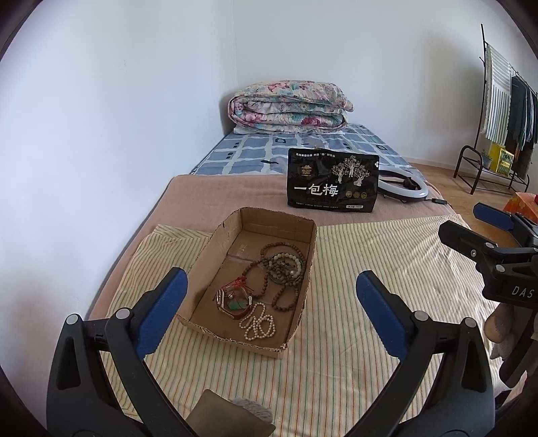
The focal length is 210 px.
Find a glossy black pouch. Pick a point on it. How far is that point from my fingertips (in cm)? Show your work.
Where the fingertips would meet: at (269, 266), depth ≈ 13.1 cm
Glossy black pouch: at (333, 185), depth ≈ 50.0 cm
Ahead = object depth - fingertip depth = 50.0 - 13.1 = 36.9 cm
Right of the fingertips ≈ 15.9 cm
Down from the fingertips ≈ -10.1 cm
Distance = sqrt(ahead^2 + right^2 + down^2) = sqrt(36.9^2 + 15.9^2 + (-10.1)^2) = 41.4 cm
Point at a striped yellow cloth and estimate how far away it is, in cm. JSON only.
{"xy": [353, 269], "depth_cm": 36.2}
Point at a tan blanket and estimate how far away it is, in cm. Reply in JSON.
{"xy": [215, 198], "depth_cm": 57.8}
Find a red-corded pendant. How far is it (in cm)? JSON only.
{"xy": [235, 299], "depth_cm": 31.2}
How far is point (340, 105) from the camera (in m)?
1.027
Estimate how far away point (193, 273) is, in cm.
30.1
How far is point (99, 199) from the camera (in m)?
0.341
